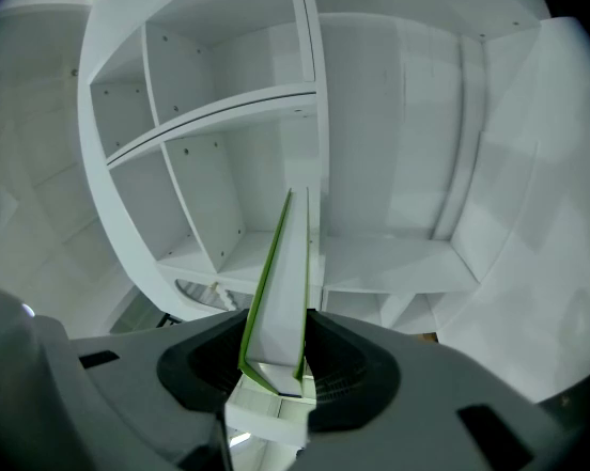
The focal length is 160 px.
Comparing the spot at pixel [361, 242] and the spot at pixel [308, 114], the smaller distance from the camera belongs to the spot at pixel [308, 114].
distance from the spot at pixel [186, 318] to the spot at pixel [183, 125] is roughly 239 centimetres
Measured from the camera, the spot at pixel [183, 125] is 21 centimetres away.
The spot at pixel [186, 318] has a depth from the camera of 177 centimetres.
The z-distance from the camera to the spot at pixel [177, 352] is 4 centimetres.
